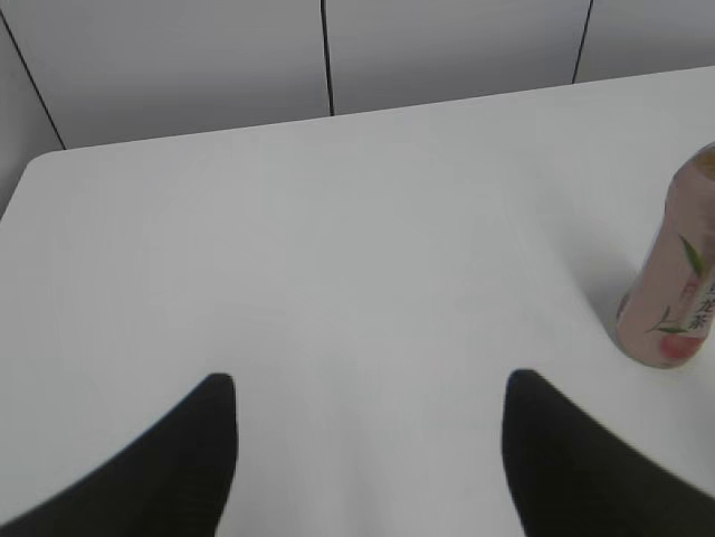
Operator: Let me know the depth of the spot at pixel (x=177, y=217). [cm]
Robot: 60.0
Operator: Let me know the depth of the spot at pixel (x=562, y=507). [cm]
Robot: 9.1
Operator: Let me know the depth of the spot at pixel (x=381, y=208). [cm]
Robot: 59.4
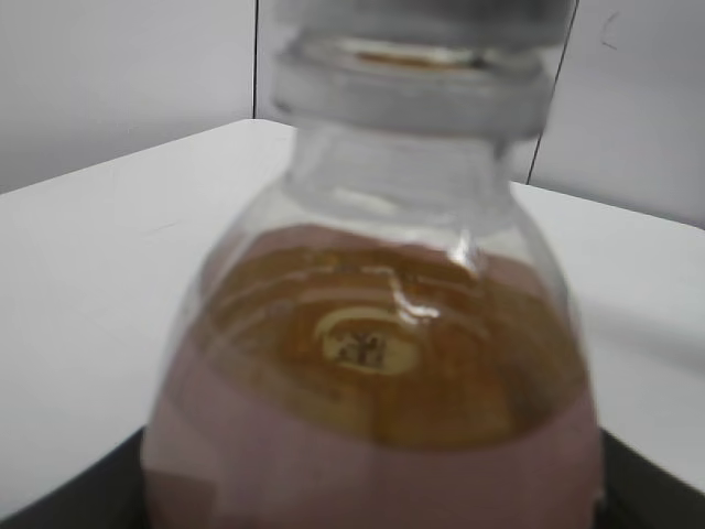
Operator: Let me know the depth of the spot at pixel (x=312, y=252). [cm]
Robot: 42.1
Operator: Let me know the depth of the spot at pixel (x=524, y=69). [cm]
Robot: 60.2
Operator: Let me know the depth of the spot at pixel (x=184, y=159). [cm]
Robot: 58.2
